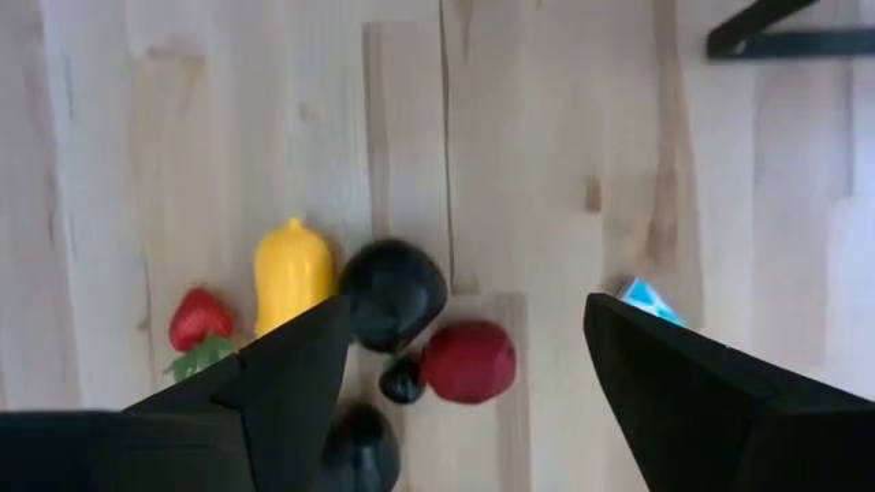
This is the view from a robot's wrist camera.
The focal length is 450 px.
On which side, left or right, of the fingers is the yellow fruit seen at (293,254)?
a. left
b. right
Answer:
a
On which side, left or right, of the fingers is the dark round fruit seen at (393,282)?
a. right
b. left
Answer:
b
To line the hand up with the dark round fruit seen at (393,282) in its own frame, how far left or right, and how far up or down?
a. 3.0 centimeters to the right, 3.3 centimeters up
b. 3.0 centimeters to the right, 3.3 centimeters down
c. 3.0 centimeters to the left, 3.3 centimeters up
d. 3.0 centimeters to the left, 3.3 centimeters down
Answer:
d
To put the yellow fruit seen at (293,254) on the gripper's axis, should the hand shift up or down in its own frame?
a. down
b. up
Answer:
a
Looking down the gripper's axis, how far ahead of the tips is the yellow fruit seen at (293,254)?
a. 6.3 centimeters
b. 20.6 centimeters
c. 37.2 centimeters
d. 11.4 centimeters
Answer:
d
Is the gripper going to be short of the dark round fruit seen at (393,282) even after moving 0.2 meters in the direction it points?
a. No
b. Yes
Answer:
a
